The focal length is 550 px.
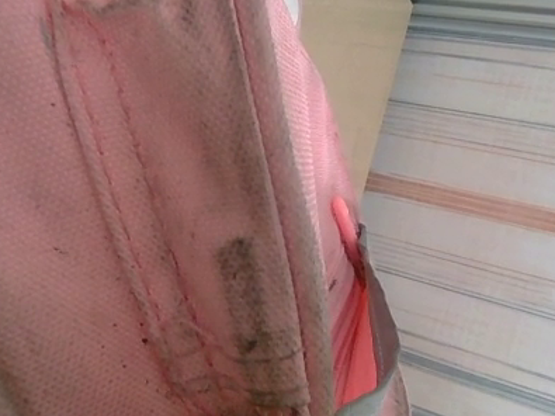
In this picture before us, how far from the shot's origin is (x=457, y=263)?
2.434 ft

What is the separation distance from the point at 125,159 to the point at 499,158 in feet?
2.384

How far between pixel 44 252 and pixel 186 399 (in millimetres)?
32

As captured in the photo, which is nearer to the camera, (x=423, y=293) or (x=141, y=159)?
(x=141, y=159)

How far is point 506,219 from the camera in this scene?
720 mm

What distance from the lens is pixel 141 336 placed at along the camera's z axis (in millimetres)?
89

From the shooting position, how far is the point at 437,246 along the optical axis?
2.482 feet

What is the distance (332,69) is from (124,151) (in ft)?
1.689

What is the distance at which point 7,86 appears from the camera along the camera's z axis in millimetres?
80

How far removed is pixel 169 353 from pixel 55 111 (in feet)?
0.134

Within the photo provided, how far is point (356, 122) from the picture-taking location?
26.38 inches

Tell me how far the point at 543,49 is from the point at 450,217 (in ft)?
0.815

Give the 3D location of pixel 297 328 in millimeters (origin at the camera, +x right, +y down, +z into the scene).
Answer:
(3, 16, 73)

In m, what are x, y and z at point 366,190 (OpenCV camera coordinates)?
(0.130, -0.025, 0.809)

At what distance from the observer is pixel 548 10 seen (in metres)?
0.732

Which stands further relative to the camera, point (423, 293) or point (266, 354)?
point (423, 293)

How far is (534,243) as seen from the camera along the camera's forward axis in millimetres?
701

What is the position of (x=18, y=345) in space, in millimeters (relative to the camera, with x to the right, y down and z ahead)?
(-38, 20, 81)

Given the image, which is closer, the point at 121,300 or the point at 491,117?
the point at 121,300

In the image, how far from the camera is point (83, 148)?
0.273 feet

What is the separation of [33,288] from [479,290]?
0.719m
